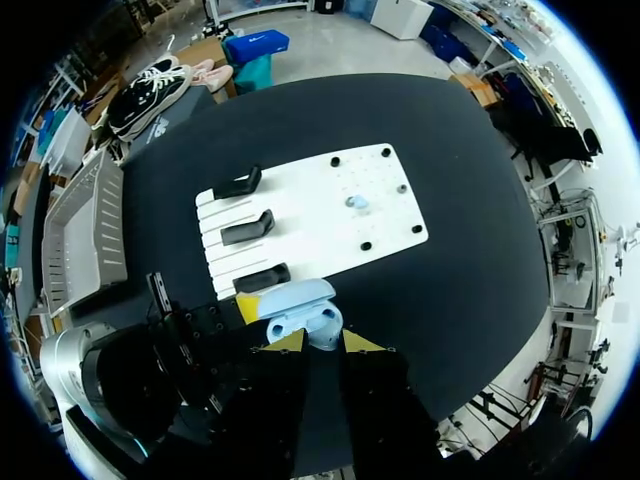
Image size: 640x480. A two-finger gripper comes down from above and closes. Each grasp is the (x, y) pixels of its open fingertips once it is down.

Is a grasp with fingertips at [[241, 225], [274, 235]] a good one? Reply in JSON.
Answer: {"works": false, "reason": "finger_hits_object"}

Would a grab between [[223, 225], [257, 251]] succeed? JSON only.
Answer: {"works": true}

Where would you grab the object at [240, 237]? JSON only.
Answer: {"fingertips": [[246, 216], [256, 249]]}

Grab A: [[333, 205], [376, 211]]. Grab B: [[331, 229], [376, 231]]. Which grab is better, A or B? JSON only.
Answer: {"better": "A", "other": "misses"}

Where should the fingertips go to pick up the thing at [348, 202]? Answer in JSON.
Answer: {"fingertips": [[333, 208], [376, 201]]}

